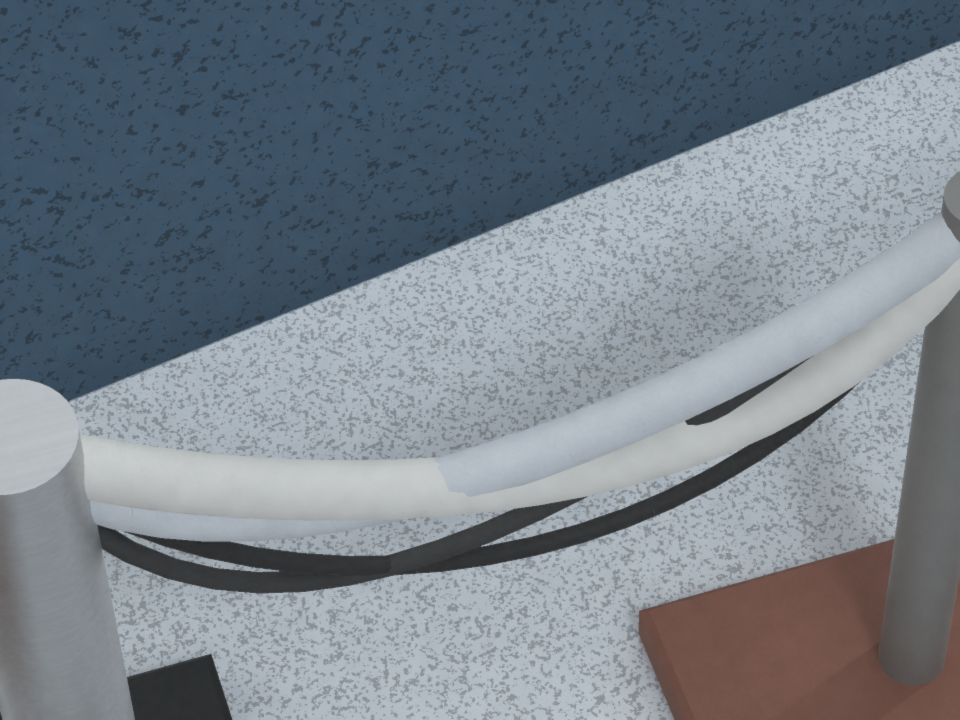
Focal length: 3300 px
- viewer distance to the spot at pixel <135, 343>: 119.2 centimetres
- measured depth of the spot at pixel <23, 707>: 72.3 centimetres
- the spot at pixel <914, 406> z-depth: 76.7 centimetres
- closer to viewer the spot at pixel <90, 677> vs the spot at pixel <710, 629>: the spot at pixel <90, 677>
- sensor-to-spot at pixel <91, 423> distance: 92.2 centimetres
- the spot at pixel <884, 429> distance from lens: 91.6 centimetres
